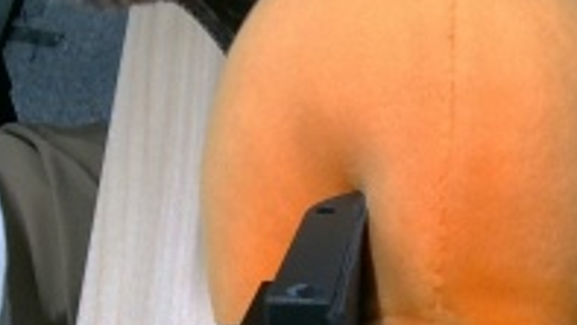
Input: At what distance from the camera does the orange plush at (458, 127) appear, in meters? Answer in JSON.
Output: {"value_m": 0.083}
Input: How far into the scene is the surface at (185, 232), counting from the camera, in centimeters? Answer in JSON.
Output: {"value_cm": 21.5}
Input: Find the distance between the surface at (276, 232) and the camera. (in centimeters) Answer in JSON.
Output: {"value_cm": 10.0}
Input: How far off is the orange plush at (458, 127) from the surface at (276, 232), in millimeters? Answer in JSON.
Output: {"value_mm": 33}
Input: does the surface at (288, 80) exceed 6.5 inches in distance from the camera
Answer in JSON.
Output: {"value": false}
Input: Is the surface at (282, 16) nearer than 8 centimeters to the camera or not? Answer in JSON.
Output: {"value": false}
